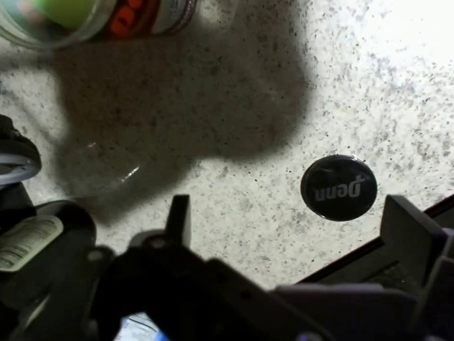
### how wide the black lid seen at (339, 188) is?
80 mm wide.

